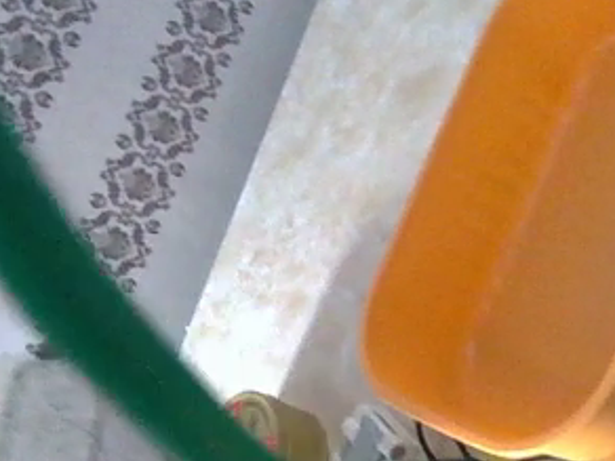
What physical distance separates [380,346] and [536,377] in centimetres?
7.6

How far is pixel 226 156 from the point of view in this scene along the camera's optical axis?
0.828 m

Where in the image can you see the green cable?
[11,167]

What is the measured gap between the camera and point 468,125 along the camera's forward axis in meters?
0.423

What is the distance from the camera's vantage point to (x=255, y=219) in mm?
715

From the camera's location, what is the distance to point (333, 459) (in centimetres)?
48.2

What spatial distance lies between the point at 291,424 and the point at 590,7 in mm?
285

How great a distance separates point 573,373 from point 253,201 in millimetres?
415

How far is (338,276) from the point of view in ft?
1.868

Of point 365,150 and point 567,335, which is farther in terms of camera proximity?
point 365,150

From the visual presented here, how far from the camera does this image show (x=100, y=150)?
76.6cm

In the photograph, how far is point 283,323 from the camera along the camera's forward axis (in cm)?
60.4

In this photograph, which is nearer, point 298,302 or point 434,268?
point 434,268

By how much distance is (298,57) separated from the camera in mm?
793

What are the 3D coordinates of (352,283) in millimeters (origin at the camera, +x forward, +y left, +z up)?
(551, -31, -35)

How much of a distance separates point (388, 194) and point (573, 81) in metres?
0.156

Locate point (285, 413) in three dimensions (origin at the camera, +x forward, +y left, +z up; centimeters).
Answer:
(49.7, 1.3, -11.1)

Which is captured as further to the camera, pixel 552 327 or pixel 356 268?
pixel 356 268
